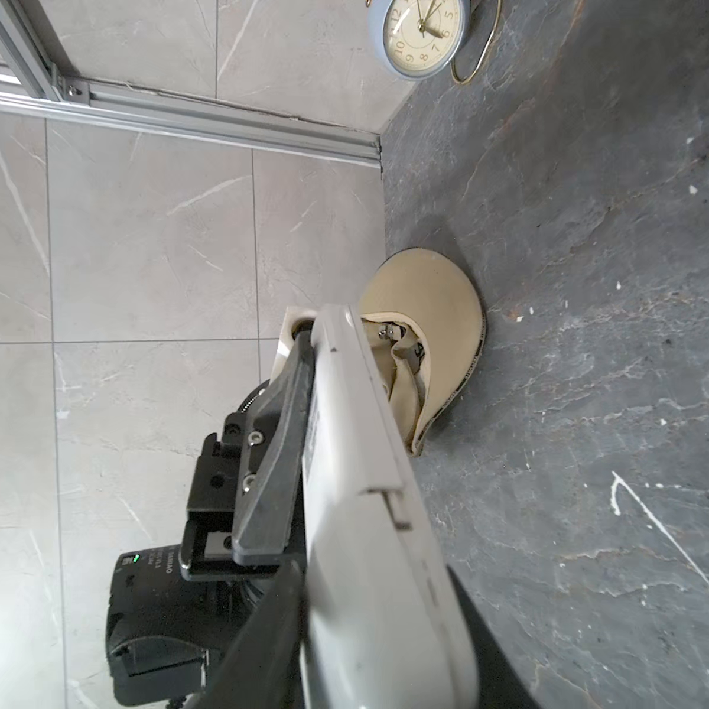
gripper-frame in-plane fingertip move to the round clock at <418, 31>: 5 centimeters right, then 17 centimeters up
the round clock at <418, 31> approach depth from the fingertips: 37 centimeters
